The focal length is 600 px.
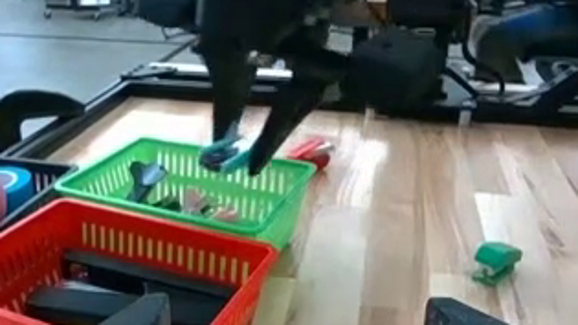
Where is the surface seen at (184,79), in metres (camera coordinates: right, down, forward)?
(-0.139, -0.107, 0.789)

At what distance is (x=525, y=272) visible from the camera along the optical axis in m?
0.408

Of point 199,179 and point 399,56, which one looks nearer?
point 399,56

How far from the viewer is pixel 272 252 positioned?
12.89 inches

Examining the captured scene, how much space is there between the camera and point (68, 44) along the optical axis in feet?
11.607

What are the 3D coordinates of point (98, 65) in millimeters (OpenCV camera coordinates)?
(-1020, -513, 3171)

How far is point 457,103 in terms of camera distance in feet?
2.295

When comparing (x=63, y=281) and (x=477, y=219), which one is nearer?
(x=63, y=281)

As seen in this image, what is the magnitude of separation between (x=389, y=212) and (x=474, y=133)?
0.230m

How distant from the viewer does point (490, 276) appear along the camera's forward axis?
1.305 ft

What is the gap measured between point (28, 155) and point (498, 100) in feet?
1.679

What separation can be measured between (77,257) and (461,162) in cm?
38.0

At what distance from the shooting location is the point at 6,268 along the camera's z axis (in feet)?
1.082

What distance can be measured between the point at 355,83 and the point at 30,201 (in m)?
0.223

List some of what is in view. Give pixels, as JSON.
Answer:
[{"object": "black stapler", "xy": [136, 287]}]

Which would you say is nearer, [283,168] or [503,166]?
[283,168]

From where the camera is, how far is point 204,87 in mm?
756

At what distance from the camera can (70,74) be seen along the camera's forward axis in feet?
9.917
